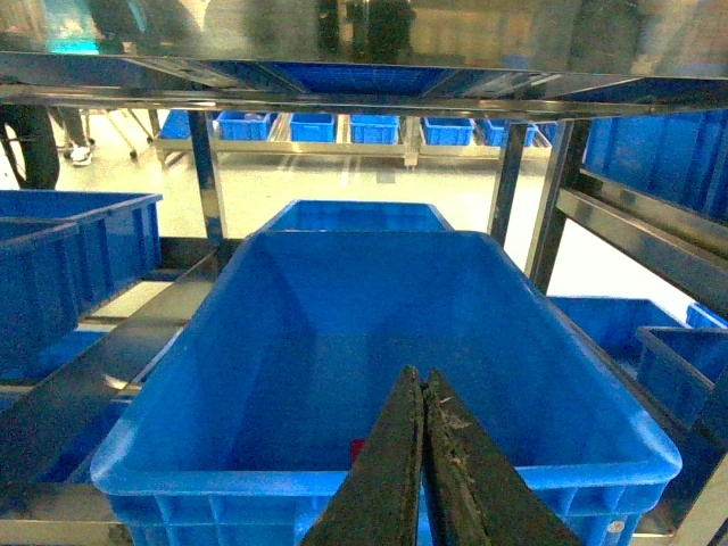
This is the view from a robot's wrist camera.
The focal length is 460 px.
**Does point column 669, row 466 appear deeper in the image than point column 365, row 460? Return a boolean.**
true

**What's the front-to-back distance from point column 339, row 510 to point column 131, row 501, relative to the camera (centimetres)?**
16.8

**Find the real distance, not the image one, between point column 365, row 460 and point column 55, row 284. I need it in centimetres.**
76.8

